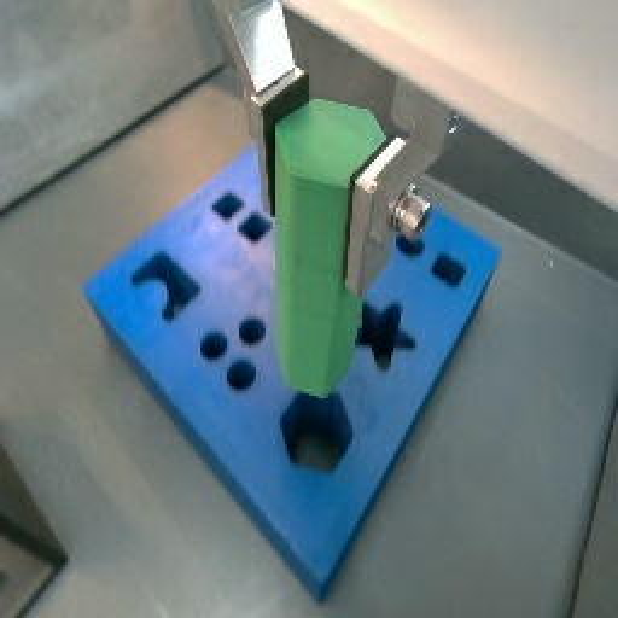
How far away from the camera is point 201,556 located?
0.240 m

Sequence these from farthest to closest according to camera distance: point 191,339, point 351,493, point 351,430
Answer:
point 191,339 → point 351,430 → point 351,493

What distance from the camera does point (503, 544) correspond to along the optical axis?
241 millimetres

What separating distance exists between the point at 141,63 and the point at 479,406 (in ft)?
1.629

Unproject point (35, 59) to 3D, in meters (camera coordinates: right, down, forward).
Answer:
(-0.303, -0.213, 0.423)

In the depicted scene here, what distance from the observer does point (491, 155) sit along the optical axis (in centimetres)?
37.4

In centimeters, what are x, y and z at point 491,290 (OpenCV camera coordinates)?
(17.4, -1.2, 34.5)

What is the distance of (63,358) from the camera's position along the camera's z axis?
312 millimetres

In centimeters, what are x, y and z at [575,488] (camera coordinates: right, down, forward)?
(19.0, 9.4, 25.8)

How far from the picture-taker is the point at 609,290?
345 millimetres

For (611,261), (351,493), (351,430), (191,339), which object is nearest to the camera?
(351,493)

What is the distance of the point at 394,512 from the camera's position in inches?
9.89

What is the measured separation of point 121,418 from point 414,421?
0.701ft

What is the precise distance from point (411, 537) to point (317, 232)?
18.6 centimetres

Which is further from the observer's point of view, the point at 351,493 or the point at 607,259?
the point at 607,259

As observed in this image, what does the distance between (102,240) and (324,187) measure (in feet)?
1.102

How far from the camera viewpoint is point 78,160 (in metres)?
0.442

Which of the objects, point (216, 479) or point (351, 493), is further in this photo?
point (216, 479)

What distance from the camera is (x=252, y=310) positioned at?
272mm

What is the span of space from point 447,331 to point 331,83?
12.34 inches

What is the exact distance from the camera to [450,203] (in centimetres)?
40.4

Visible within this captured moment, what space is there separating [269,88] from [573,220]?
0.348 metres

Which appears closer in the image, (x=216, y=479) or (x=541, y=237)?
(x=216, y=479)
